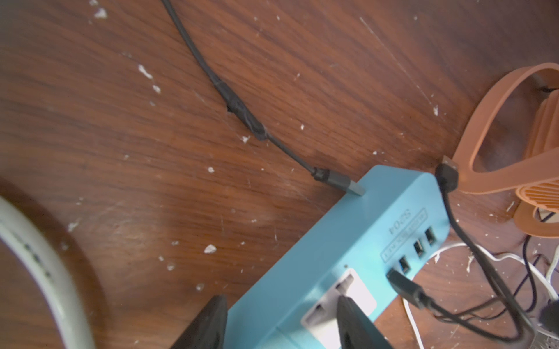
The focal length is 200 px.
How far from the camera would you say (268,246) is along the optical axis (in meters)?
0.114

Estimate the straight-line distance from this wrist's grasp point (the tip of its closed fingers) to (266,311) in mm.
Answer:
11

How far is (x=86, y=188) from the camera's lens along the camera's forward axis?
0.076 metres

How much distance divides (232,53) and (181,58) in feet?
0.075

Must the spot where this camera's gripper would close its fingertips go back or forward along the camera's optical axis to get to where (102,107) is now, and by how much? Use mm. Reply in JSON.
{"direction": "back", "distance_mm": 20}

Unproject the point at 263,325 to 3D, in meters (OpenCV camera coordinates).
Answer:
(-0.008, 0.062, 0.091)

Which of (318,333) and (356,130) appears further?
(356,130)

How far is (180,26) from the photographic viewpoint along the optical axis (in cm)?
8.1

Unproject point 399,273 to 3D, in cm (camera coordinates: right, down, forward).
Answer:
(6.4, 4.6, 10.4)

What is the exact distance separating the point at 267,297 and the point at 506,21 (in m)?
0.283

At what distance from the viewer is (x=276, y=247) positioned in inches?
4.56

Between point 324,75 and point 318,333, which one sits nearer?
point 318,333

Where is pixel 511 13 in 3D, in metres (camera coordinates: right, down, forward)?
(0.201, -0.137, 0.170)

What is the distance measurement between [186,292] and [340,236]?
83mm

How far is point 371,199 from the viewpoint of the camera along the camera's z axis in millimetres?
111

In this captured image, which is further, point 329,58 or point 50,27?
point 329,58

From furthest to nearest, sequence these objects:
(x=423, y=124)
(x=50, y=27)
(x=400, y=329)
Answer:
1. (x=400, y=329)
2. (x=423, y=124)
3. (x=50, y=27)

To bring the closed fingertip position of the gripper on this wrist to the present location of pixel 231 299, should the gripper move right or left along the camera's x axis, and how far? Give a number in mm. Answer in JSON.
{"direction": "left", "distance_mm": 26}

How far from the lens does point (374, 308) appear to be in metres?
0.104

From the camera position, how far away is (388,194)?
106 mm

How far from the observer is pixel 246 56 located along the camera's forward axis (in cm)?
9.5

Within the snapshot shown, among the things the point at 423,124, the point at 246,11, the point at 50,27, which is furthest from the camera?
the point at 423,124

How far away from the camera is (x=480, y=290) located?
224 mm

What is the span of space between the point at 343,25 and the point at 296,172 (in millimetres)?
86

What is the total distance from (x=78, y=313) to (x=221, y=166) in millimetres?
76

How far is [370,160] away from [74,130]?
0.155 meters

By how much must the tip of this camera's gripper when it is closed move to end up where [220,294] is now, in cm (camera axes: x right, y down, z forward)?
(-3.1, 0.6, 1.0)
